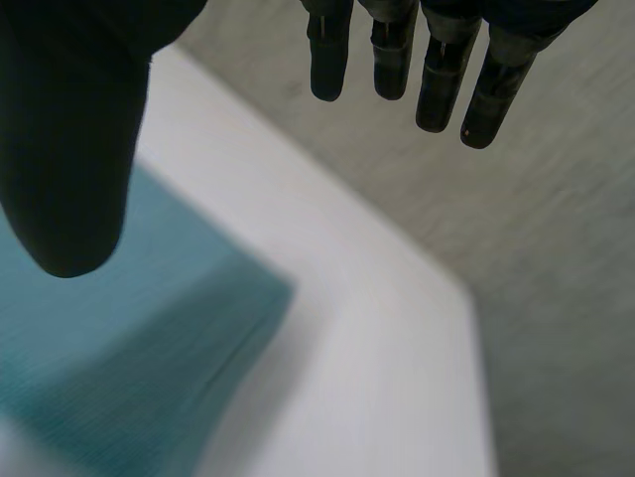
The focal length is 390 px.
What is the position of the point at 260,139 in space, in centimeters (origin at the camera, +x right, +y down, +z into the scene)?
(-8.0, -14.2, 58.4)

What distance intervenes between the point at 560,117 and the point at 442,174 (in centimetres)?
17.4

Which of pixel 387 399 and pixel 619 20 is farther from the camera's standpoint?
pixel 619 20

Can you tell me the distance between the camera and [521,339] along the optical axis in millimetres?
684

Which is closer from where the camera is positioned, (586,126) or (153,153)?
(153,153)

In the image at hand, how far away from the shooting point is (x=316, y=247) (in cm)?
46.0

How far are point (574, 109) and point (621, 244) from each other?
0.712ft

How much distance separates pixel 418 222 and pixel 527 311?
0.796ft

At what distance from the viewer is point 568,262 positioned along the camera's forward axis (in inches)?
24.07

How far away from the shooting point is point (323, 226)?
0.512 meters

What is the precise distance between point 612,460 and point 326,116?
0.815 meters

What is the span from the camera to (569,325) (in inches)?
25.53

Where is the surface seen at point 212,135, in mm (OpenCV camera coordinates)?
(-127, -125, 490)

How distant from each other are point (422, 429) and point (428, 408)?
31mm

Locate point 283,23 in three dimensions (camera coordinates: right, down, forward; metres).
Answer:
(-0.048, -0.328, 0.602)

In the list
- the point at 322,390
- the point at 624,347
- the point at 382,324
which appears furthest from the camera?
the point at 624,347

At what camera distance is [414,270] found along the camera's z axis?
59.3 cm

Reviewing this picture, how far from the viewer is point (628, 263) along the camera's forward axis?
585 millimetres

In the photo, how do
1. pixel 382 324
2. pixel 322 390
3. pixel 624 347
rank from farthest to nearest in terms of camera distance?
1. pixel 624 347
2. pixel 382 324
3. pixel 322 390

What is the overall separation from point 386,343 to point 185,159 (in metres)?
0.286

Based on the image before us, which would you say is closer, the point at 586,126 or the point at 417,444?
the point at 417,444

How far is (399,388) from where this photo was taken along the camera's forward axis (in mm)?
373

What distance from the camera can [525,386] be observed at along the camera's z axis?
0.716 m
